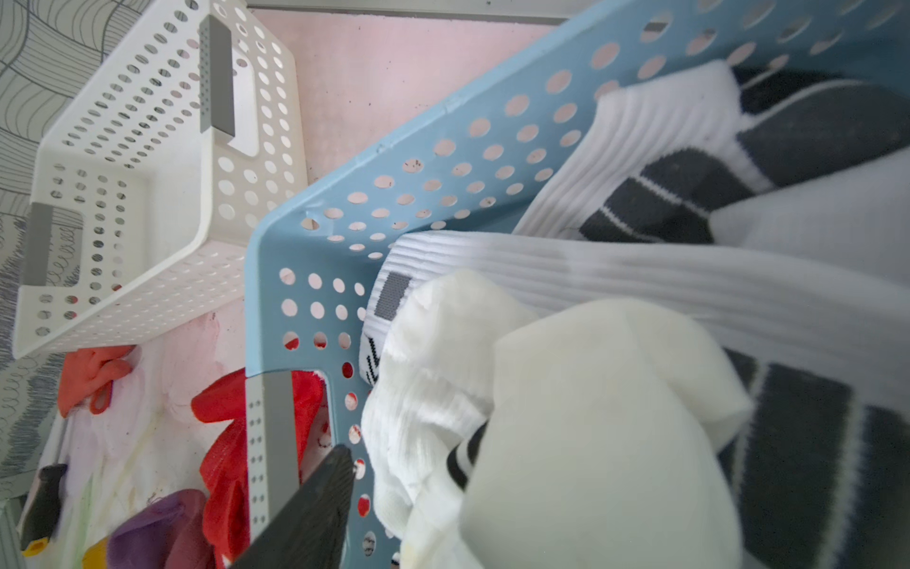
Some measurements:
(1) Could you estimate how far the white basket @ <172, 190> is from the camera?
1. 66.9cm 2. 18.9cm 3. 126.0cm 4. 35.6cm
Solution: 4.
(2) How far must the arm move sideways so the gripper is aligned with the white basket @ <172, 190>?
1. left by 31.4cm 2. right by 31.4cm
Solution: 1.
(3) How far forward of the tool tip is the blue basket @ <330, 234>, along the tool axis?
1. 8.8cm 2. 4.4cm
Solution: 1.
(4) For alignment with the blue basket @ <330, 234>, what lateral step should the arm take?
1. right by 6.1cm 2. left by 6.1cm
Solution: 2.
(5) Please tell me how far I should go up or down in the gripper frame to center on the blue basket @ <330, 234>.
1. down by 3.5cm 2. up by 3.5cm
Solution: 2.
